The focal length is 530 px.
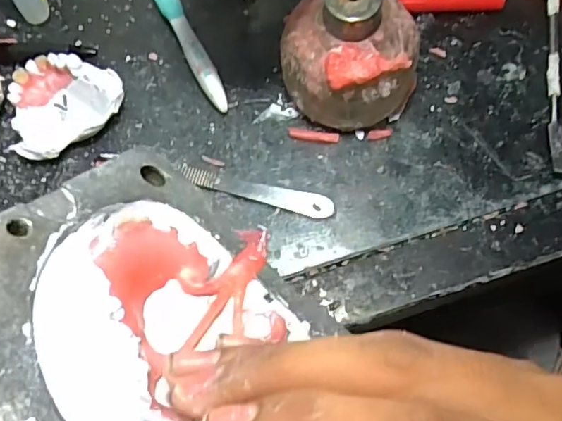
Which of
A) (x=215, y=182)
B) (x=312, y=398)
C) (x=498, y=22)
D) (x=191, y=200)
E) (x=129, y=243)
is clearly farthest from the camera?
(x=498, y=22)

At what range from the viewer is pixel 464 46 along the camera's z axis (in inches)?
13.20

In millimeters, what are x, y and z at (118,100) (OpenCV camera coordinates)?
(-94, -64, 315)

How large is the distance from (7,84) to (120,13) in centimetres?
8.8

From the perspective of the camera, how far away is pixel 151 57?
34.5 centimetres

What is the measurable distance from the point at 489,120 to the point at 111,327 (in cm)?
25.0

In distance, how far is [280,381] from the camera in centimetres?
12.8

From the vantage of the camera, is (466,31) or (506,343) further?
(506,343)

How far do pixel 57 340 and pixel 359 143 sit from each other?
0.21m

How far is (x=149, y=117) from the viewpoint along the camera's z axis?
1.080 ft

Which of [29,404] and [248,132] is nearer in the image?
[29,404]

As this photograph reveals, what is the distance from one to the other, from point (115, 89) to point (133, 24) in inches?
2.59

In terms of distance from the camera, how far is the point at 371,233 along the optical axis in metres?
0.29

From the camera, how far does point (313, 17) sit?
28.5cm

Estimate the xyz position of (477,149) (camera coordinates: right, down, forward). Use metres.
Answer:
(0.114, -0.035, 0.308)

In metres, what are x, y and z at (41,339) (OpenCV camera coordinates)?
(-0.065, 0.035, 0.145)

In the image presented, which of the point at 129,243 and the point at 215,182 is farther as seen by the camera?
the point at 215,182

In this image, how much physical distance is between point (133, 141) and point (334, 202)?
0.413 feet

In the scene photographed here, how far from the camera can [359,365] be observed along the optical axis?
126 millimetres

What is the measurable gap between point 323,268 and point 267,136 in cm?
8.6

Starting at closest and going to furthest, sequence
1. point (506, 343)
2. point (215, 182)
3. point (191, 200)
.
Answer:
1. point (191, 200)
2. point (215, 182)
3. point (506, 343)

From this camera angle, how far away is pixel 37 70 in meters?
0.32

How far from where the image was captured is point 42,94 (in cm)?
32.2
